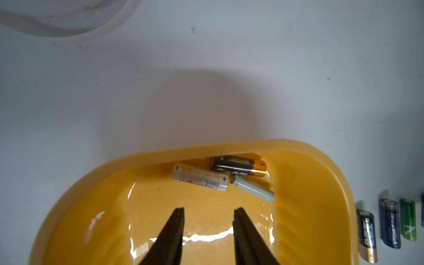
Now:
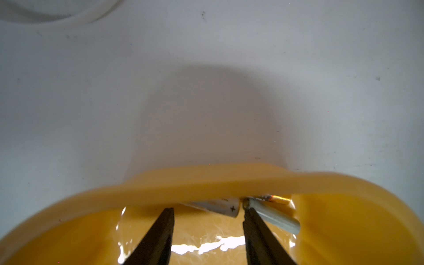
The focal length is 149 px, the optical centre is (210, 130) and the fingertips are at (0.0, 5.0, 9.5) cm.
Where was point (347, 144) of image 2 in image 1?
[308, 130]
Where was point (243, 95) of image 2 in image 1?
[227, 93]
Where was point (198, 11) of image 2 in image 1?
[189, 26]
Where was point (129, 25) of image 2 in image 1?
[133, 38]
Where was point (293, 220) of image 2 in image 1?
[269, 191]
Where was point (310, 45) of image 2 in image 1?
[277, 53]
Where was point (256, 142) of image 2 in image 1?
[239, 131]
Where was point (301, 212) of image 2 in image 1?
[275, 182]
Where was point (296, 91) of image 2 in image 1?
[268, 90]
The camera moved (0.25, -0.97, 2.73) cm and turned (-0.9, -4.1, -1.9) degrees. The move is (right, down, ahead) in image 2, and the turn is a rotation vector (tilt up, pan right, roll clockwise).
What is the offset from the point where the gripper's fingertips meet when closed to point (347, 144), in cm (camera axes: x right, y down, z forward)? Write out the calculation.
Match in image 1: (308, 130)
Lens distortion: small
Corrected for the turn = (308, 130) rotated by (0.9, 4.1, 1.9) degrees = (324, 131)
Shift in x = 324 - 347 = -23 px
Pixels from centre = 324 - 210 = 114 px
Depth = (focal length * move right - pixels from centre * move ahead) / shift = (149 * 0.25 - 114 * 2.73) / (-23) = (37.25 - 311.22) / (-23) = -273.97 / (-23) = 11.9 cm
Right of the camera = (x - centre x) * depth / focal length = (347 - 210) * 11.9 / 149 = 10.9 cm
Down from the camera = (y - centre y) * depth / focal length = (144 - 130) * 11.9 / 149 = 1.1 cm
Offset = (right, down, depth) - fingertips = (10.9, 1.1, 11.9) - (0.0, 5.0, 9.5) = (10.9, -3.9, 2.4) cm
Would the fingertips close on that exact spot? no
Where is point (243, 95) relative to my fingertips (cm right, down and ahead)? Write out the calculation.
Match in image 1: (227, 93)
Lens distortion: small
Corrected for the turn = (227, 93) rotated by (0.9, 4.1, 1.9) degrees = (239, 91)
Shift in x = 239 - 243 = -4 px, too small to triangulate
Depth by eye ~ 11.0 cm
Right of the camera ~ 2.5 cm
Down from the camera ~ -2.4 cm
Offset = (right, down, depth) - fingertips = (2.5, -2.4, 11.0) - (0.0, 5.0, 9.5) = (2.5, -7.4, 1.5) cm
Would the fingertips close on that exact spot? no
